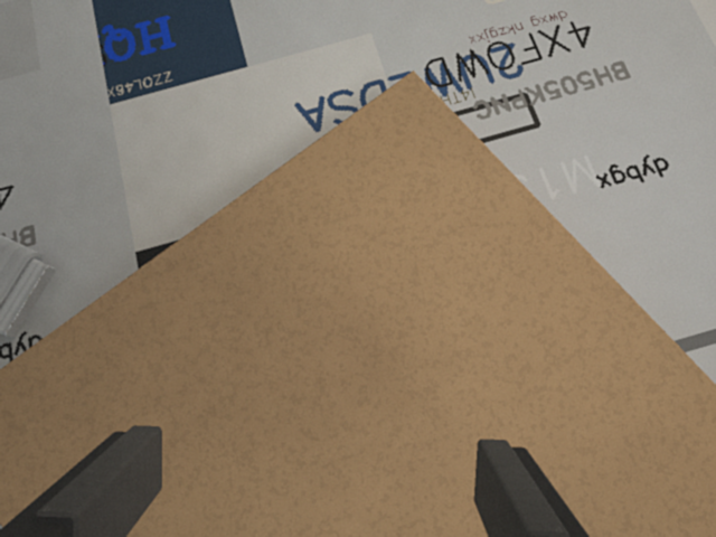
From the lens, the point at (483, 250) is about 0.174 m away.
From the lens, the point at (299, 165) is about 0.185 m away.
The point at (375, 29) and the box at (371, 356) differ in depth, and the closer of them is the box at (371, 356).
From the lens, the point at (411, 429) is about 0.160 m away.
